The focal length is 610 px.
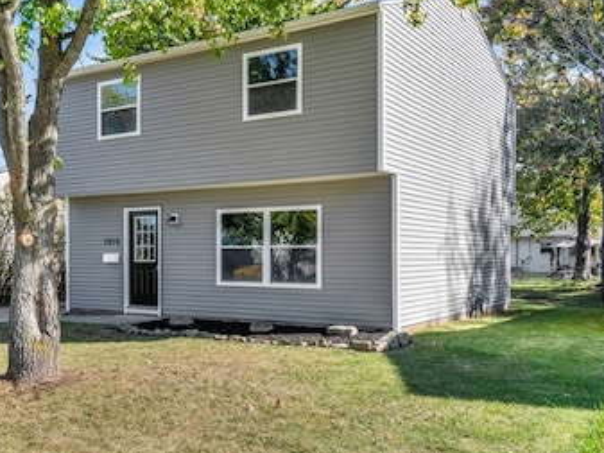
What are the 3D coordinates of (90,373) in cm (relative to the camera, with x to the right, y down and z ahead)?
(-237, 164, 655)

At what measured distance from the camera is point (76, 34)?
614cm

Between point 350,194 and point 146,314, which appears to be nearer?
point 350,194

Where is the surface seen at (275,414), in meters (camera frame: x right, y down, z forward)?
(-0.24, 1.64, 5.22)

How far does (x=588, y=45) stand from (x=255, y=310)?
1102cm

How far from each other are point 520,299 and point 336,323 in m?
9.16

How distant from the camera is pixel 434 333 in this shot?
10140 millimetres

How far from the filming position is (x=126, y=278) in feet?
41.8

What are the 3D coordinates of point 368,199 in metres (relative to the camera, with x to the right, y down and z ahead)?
(1.06, -0.43, 10.22)

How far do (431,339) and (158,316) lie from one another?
5.52 metres

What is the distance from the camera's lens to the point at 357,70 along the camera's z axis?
9.92 metres

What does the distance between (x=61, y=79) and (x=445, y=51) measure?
26.4ft

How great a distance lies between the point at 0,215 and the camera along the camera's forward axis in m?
14.4

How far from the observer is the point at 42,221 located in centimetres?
610

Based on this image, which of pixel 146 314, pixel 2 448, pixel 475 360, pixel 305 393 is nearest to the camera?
pixel 2 448

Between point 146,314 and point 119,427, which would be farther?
point 146,314

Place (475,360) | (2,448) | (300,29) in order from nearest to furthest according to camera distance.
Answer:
(2,448), (475,360), (300,29)

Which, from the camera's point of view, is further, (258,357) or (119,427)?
(258,357)

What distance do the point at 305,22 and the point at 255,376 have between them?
6080 mm

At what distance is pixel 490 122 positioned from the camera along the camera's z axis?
14565mm

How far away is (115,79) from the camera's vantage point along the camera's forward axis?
40.9 feet

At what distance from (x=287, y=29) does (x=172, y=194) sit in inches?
155

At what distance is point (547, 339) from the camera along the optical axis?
9.50 meters
